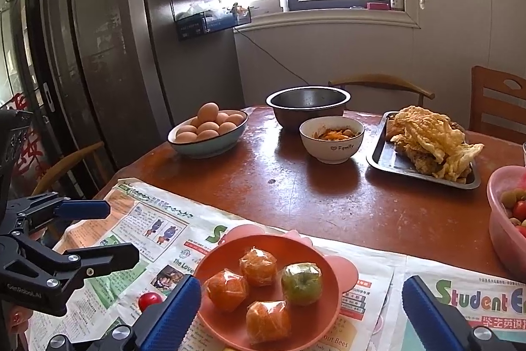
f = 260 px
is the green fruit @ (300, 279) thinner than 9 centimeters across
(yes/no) Yes.
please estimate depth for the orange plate 22.8 centimeters.
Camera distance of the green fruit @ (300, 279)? 22.2 centimeters.
